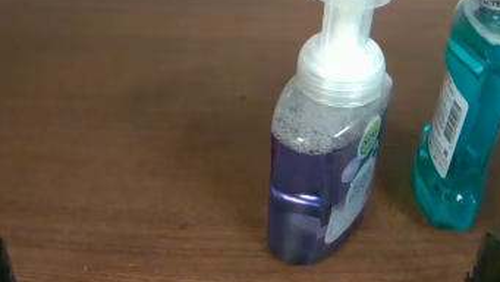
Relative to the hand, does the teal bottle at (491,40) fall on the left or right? right
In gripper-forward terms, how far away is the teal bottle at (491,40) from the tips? about 14.9 cm
